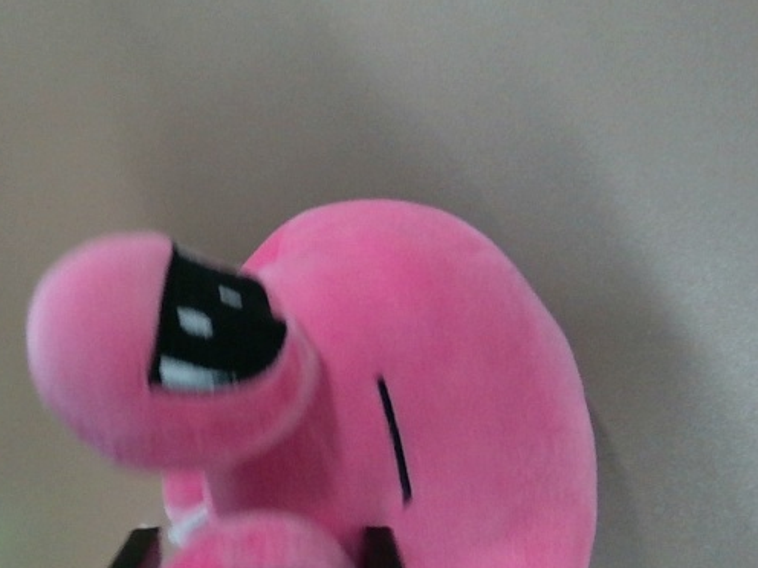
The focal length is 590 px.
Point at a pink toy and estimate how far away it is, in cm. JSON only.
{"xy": [379, 374], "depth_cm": 18.2}
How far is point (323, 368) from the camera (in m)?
0.18
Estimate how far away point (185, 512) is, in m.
0.19
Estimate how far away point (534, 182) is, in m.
0.25
